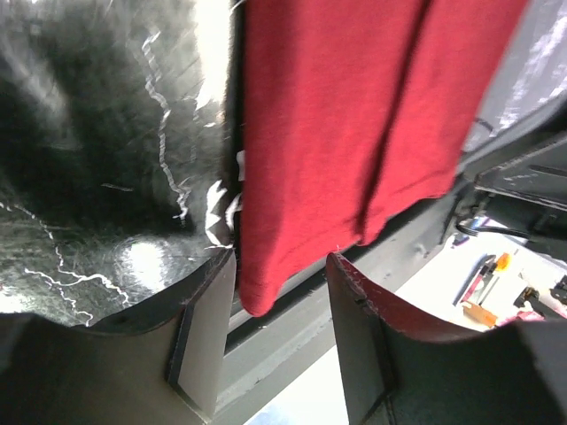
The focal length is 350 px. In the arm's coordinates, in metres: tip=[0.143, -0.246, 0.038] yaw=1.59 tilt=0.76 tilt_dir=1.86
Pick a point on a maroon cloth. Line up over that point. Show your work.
Maroon cloth: at (365, 88)
Spot straight below the gripper: (257, 241)
Gap right in the image ≈ 0.071 m
Gap up in the image ≈ 0.053 m
Image right, in the arm's axes = (cos(yaw), sin(yaw)) = (cos(1.59), sin(1.59)) = (-0.019, 1.000)
Image up, in the arm's axes = (-sin(yaw), cos(yaw)) = (-1.000, -0.019)
Move = gap right × image right + gap up × image up = 0.071 × (-0.019, 1.000) + 0.053 × (-1.000, -0.019) = (-0.054, 0.070) m
Goal = tip + move = (0.143, -0.246) + (-0.054, 0.070) = (0.089, -0.176) m
Distance to move = √((-0.054)² + 0.070²) = 0.088 m
Lined up before the move (within 0.02 m)? 0.088 ≥ 0.02, so no
